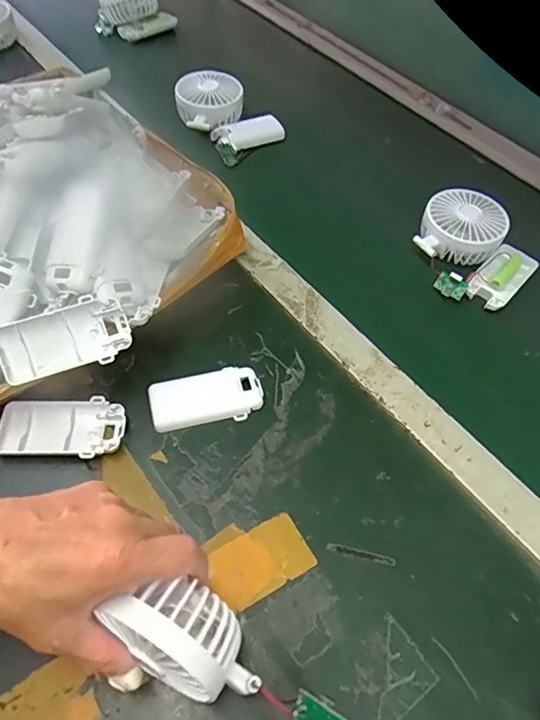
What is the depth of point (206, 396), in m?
0.425
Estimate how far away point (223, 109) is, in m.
0.633
